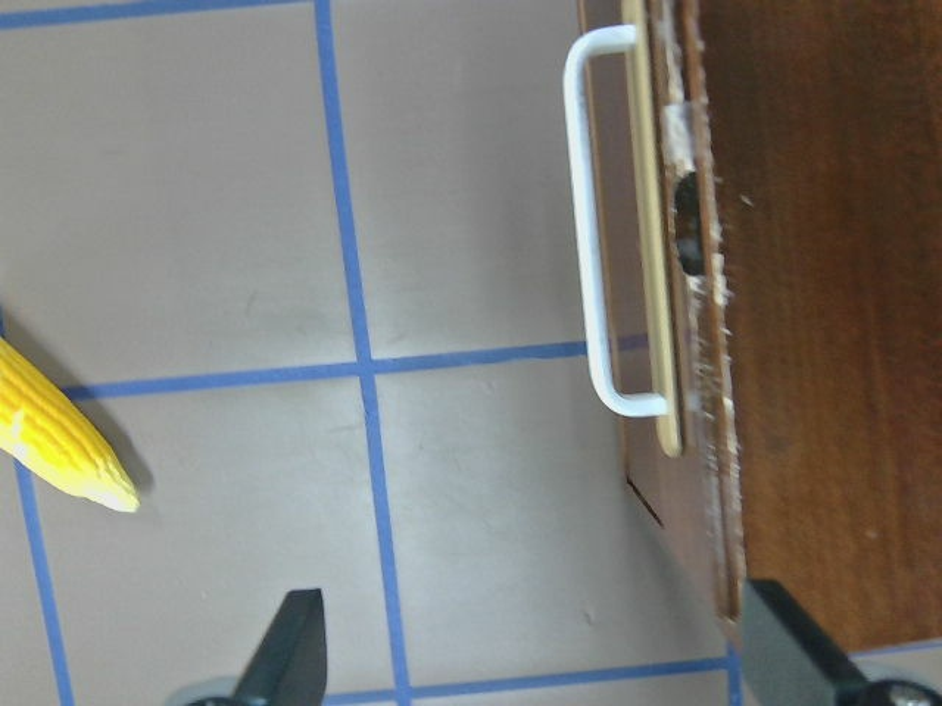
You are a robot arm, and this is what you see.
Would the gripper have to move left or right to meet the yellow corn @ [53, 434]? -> left
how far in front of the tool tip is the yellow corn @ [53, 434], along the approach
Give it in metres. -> 0.262 metres
